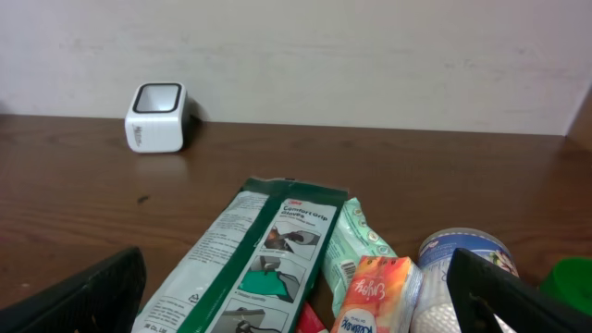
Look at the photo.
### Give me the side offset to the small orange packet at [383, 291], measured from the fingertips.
It comes to 6.7 cm to the right.

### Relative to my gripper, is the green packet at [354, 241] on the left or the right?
Right, I think.

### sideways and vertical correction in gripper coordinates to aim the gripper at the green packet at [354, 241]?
Move the gripper 6.1 cm to the right and 12.6 cm down.

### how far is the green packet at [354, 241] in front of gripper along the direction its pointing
Roughly 17.3 cm ahead of the tips.

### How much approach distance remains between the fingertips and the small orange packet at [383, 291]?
Something like 9.3 cm.

